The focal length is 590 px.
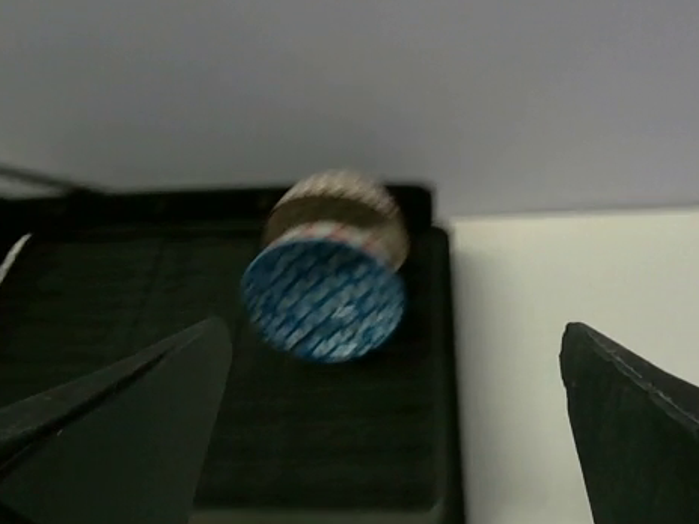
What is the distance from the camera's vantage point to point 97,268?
59.0 cm

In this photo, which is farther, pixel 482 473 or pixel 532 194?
pixel 532 194

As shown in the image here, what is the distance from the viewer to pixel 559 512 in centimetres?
41.5

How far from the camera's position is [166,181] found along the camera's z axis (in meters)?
0.602

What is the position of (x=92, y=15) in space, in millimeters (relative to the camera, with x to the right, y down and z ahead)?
(-195, -189, 473)

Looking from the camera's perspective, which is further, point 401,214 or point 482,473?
point 401,214

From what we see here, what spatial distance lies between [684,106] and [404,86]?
0.826 feet

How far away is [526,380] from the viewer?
0.487 m

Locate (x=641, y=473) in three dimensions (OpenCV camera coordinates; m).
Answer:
(0.047, 0.034, 0.091)

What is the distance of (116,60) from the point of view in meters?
0.502

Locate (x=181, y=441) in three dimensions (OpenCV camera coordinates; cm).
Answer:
(-3.4, 3.7, 12.4)

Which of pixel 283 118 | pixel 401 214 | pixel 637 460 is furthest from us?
pixel 283 118

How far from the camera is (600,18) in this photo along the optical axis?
1.457 feet

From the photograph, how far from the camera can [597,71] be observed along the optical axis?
47.9 cm

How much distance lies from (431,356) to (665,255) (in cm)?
27.2

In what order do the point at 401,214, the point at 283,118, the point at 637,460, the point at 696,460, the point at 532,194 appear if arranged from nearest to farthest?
the point at 696,460
the point at 637,460
the point at 401,214
the point at 283,118
the point at 532,194

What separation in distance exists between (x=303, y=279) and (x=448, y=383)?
0.442 feet

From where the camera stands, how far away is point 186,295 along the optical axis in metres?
0.560

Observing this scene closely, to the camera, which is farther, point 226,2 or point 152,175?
point 152,175

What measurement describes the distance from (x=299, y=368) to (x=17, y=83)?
1.103ft

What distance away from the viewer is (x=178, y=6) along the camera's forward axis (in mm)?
462

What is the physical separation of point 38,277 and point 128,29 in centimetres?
25.4

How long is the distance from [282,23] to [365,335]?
0.251 metres
